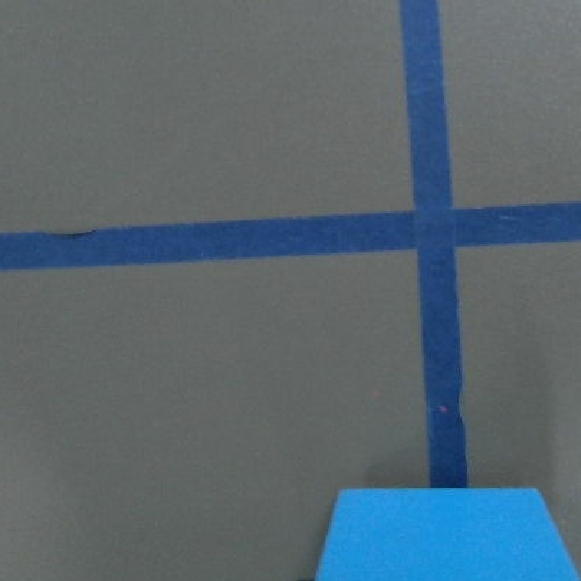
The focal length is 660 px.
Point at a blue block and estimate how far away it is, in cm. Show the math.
Position in the image: (403, 541)
Endpoints: (327, 542), (561, 542)
Apparent size = 561 - 327 = 234 px
Real size ~ 4.7 cm
Depth = focal length * real size / apparent size = 660 * 4.7 / 234 = 13.3 cm
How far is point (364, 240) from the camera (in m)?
0.175
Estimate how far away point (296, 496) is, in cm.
17.7
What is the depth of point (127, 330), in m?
0.178
